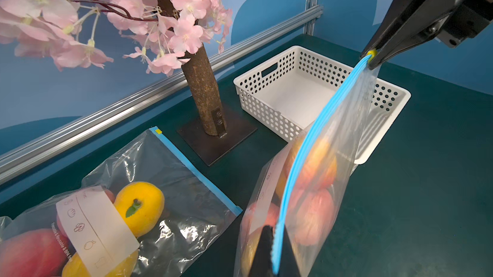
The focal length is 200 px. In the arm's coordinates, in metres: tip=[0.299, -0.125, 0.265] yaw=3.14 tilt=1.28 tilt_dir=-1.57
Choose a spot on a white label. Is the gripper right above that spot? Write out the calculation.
White label: at (103, 240)
Where the gripper would land: below the picture
Error right in the picture ≈ -0.215 m
Error up in the picture ≈ 0.045 m
Picture right, in the arm's axes = (cos(yaw), sin(yaw)) = (cos(3.14), sin(3.14)) = (-1.000, 0.002)
Picture up, in the arm's axes = (-sin(yaw), cos(yaw)) = (-0.002, -1.000)
Move = error right · picture right + error up · picture up = -0.215 · (-1.000, 0.002) + 0.045 · (-0.002, -1.000) = (0.215, -0.045) m
Target = tip + move = (0.299, -0.125) + (0.215, -0.045) = (0.514, -0.170) m
Distance to move = √(0.215² + (-0.045)²) = 0.220 m
Lined up (within 0.02 m)? 0.220 ≥ 0.02, so no
